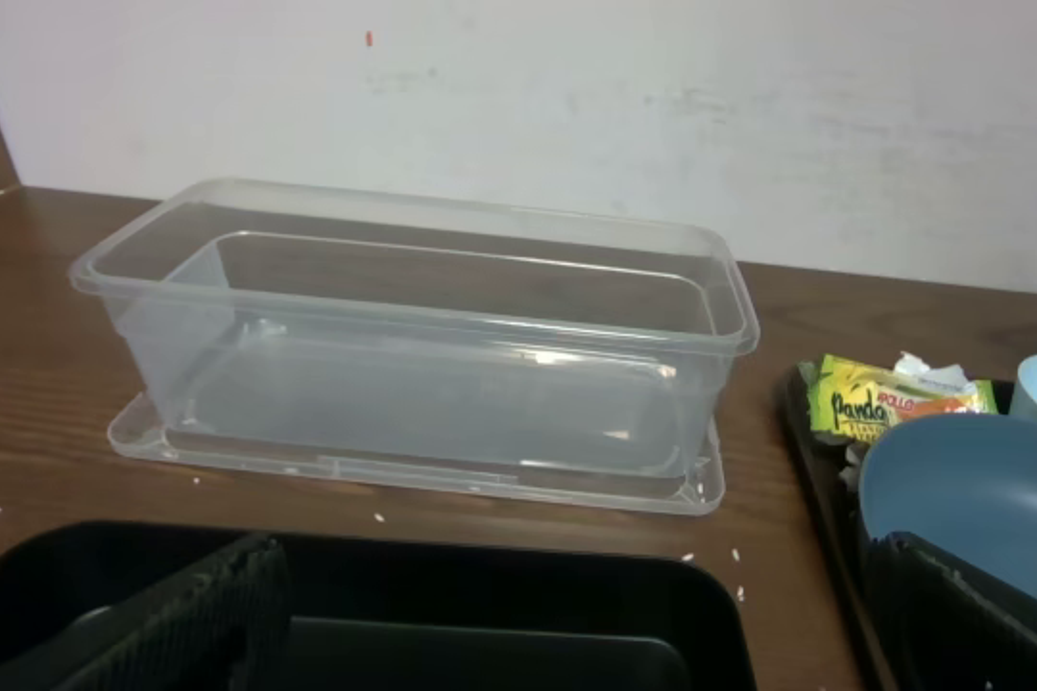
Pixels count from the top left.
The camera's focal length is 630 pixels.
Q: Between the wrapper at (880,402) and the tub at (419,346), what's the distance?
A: 10.0 inches
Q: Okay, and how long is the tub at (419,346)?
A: 11.6 inches
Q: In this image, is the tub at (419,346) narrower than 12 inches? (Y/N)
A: Y
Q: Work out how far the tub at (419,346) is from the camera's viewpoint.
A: 11.4 inches
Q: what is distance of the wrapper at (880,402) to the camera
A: 13.8 inches
